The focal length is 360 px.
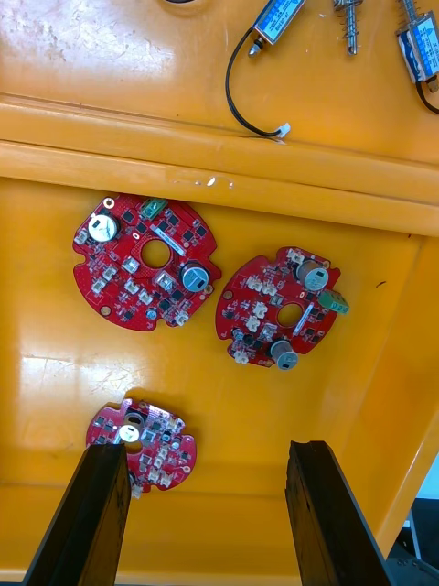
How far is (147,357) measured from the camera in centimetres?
26.9

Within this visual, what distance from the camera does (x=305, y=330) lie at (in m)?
0.26

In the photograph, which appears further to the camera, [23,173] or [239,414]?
[239,414]

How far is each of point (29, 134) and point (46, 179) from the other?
0.02 meters

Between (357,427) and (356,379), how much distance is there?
45 millimetres

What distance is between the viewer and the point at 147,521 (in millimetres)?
298

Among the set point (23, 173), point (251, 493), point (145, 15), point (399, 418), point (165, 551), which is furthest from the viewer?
point (251, 493)

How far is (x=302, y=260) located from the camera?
23.0 cm

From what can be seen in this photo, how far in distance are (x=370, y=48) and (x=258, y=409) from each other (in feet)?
0.85

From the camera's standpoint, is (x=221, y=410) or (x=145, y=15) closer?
(x=145, y=15)

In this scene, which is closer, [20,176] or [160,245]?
[20,176]

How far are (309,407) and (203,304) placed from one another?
0.13 meters

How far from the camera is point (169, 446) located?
28.5 centimetres

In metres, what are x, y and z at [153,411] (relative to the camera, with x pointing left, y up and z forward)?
(0.044, -0.098, 0.277)

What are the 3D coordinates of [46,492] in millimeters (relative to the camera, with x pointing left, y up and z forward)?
(144, -181, 310)

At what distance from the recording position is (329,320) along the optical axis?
10.33 inches

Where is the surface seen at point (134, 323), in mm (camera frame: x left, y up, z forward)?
(51, -27, 241)

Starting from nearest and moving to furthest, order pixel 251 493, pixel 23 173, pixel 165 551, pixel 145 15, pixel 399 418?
1. pixel 23 173
2. pixel 145 15
3. pixel 399 418
4. pixel 165 551
5. pixel 251 493

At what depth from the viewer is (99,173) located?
0.16 meters

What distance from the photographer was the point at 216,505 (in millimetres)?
319

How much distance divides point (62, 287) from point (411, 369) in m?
0.25

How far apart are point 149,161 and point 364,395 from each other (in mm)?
251

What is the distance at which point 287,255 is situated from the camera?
0.23 metres
